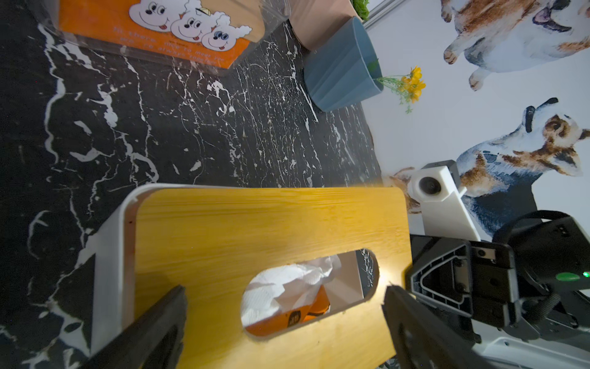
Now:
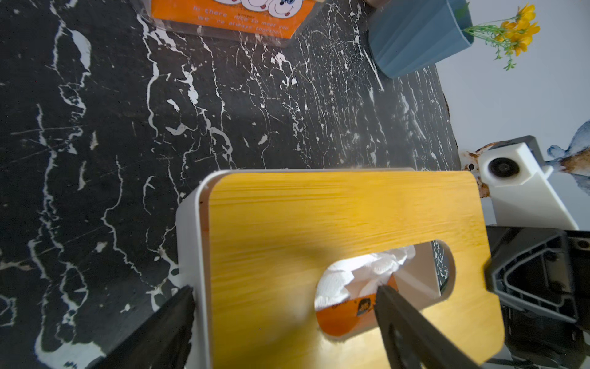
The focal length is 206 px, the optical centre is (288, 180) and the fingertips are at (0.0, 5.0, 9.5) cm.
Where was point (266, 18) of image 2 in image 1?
[200, 48]
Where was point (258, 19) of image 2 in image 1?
[191, 48]
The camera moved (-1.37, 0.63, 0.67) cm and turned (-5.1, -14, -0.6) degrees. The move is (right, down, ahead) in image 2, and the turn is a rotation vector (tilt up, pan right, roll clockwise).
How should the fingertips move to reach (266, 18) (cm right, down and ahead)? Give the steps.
In image 1: (200, 48)
Lens distortion: small, but non-square pixels can throw off triangulation
Depth ≈ 19.8 cm
Right of the camera ≈ -2.1 cm
Down from the camera ≈ -14.6 cm
From the fingertips = (right, down, depth) - fingertips = (-2.1, -14.6, 19.8) - (0.0, 5.0, 9.5) = (-2.1, -19.6, 10.3) cm
Would closing now pinch that exact spot? no
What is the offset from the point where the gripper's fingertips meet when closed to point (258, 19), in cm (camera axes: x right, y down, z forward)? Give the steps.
In image 1: (191, 48)
Lens distortion: small
Corrected for the turn = (191, 48) rotated by (5.1, 14, 0.6) degrees = (245, 32)
Shift in x = 245 - 258 = -13 px
Pixels from centre = 245 - 288 = -43 px
Depth = (focal length * move right - pixels from centre * move ahead) / shift = (206 * (-1.37) - (-43) * 0.67) / (-13) = (-282.22 - (-28.81)) / (-13) = -253.41 / (-13) = 19.5 cm
Right of the camera ≈ -2.8 cm
Down from the camera ≈ -14.3 cm
From the fingertips = (right, down, depth) - fingertips = (-2.8, -14.3, 19.5) - (0.0, 5.0, 9.5) = (-2.8, -19.3, 10.0) cm
Would closing now pinch that exact spot? no
